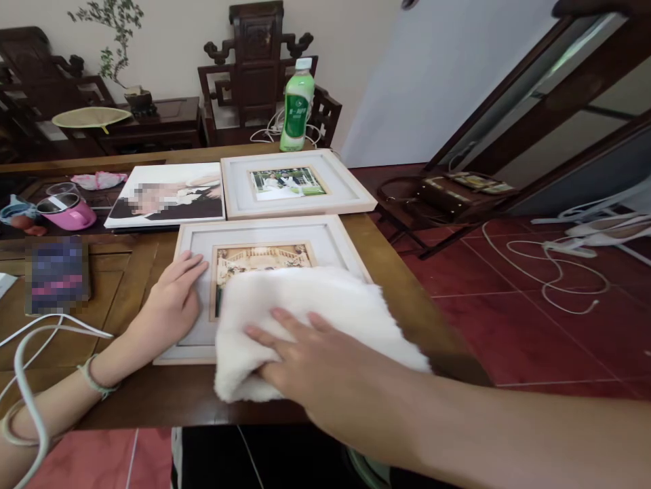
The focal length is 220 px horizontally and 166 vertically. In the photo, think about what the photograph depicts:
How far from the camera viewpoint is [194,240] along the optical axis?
11.52 inches

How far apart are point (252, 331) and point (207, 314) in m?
0.07

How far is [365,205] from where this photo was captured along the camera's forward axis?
437mm

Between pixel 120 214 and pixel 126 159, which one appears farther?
pixel 126 159

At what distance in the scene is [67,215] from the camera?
0.27 metres

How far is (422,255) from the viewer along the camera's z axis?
145.1cm

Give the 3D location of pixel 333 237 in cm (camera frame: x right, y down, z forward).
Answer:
(1.0, -1.2, 35.0)

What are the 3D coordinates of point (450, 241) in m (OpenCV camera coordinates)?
(0.574, -0.015, 1.419)

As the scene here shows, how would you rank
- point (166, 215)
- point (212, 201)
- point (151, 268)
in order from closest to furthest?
point (151, 268)
point (166, 215)
point (212, 201)

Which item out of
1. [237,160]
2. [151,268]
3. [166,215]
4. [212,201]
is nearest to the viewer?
[151,268]

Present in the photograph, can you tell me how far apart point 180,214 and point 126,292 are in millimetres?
185

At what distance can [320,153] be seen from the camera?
0.56 metres

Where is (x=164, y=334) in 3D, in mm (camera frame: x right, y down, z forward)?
(-149, 119, 170)

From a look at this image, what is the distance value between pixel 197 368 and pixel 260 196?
0.38 metres

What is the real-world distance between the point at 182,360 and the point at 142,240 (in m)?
0.27

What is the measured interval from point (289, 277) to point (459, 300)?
135.8cm

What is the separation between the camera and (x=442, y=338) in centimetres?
31.5

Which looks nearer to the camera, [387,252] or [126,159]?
[387,252]

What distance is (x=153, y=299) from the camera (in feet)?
0.59

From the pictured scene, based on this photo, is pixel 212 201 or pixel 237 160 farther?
pixel 237 160

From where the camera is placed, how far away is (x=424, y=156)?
6.164 ft

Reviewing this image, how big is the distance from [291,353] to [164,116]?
4.296 ft

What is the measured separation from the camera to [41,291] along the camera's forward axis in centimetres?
17.2
